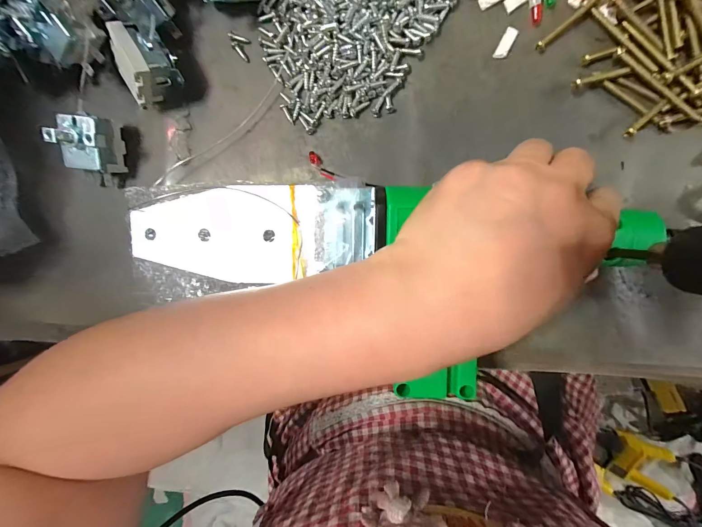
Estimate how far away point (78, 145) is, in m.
0.198
